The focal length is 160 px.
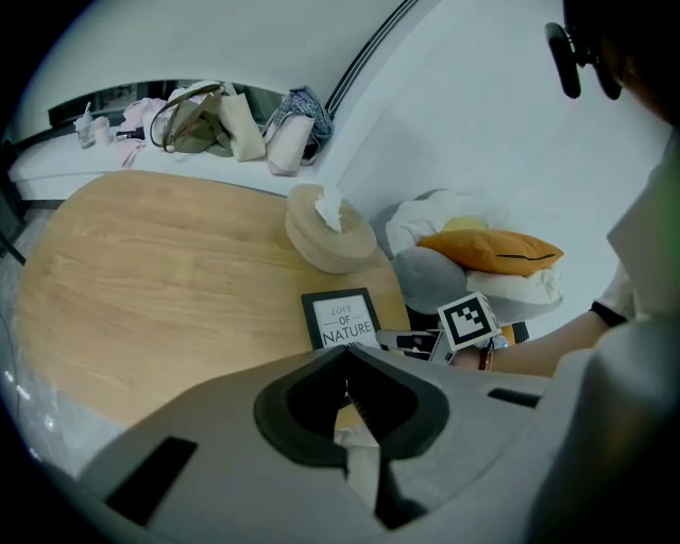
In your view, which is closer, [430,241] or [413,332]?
[413,332]

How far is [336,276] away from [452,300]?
333mm

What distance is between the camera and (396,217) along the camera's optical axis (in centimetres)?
67.7

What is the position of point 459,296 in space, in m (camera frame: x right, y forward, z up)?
(0.322, 0.375, -0.076)

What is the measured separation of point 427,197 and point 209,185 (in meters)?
0.891

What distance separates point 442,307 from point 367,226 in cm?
22.9

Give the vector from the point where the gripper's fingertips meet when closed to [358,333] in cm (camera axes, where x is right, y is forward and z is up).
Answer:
(2.6, 19.1, -7.3)

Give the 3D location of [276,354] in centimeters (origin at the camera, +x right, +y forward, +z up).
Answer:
(-9.9, 22.1, -13.2)

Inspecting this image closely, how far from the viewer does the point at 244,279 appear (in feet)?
0.824

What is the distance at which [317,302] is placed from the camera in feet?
0.957

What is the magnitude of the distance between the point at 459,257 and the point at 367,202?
1.660ft

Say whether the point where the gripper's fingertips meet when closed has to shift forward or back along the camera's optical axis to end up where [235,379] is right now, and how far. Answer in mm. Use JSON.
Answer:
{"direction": "back", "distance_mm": 53}

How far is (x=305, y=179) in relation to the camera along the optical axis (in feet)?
1.982

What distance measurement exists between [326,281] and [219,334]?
21.7 cm

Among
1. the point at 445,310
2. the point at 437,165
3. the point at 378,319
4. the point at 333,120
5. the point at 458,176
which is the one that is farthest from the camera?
the point at 458,176

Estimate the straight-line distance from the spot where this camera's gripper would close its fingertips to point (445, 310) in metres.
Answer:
0.163

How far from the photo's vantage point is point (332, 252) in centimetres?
29.1

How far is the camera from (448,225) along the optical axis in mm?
686

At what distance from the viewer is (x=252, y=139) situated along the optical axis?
0.415 metres

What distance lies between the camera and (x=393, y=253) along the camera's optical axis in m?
0.581

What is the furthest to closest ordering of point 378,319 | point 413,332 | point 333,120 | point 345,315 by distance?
point 333,120 → point 378,319 → point 345,315 → point 413,332

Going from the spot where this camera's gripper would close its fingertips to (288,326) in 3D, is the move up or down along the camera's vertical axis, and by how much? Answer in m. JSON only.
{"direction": "down", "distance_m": 0.043}

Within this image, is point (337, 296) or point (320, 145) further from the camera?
point (320, 145)

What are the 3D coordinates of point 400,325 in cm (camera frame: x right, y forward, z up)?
(14.7, 37.5, -14.2)

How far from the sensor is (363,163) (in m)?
0.563

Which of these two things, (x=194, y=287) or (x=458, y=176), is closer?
(x=194, y=287)

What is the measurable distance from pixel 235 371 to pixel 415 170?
2.858ft
